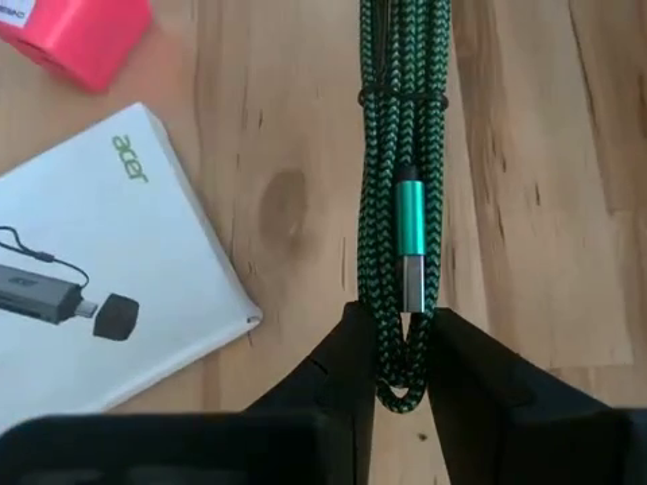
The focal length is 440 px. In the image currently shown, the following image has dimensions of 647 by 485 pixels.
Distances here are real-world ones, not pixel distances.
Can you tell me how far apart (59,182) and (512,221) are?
0.492 ft

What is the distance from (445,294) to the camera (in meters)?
0.140

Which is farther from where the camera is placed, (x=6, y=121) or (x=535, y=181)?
(x=6, y=121)

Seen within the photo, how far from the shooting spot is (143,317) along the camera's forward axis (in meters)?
0.137

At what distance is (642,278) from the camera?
0.133 metres

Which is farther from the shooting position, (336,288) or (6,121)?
(6,121)

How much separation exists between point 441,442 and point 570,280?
81 mm

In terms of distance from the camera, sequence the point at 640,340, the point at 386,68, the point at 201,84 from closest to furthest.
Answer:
the point at 386,68 → the point at 640,340 → the point at 201,84

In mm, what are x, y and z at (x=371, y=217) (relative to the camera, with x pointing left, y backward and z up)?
(-11, -96, 5)

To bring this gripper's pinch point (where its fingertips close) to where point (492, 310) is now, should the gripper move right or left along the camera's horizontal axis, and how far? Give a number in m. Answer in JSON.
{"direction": "right", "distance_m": 0.034}

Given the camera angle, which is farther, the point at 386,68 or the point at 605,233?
the point at 605,233

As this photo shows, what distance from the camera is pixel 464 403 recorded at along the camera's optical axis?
0.072 m

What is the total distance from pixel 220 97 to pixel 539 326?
138mm

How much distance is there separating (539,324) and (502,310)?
13mm

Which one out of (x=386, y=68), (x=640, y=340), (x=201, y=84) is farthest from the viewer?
(x=201, y=84)

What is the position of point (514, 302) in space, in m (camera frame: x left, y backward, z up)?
(-0.062, -0.137, -0.019)

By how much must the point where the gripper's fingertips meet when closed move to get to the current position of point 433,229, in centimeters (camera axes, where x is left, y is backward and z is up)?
(-0.3, 1.5, 2.2)

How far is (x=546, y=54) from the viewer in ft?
0.504

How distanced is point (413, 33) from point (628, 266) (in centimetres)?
10.5

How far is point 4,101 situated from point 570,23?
21.8cm

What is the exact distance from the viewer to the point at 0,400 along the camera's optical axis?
13.8 cm

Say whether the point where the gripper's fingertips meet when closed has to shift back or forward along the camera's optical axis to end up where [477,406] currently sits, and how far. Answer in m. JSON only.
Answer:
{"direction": "back", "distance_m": 0.042}

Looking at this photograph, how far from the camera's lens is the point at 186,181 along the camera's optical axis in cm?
14.9

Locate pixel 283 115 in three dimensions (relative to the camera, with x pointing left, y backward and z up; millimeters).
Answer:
(14, -162, 47)

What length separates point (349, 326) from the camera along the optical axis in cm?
8.9

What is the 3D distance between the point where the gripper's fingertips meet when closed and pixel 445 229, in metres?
0.049

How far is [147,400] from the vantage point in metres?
0.146
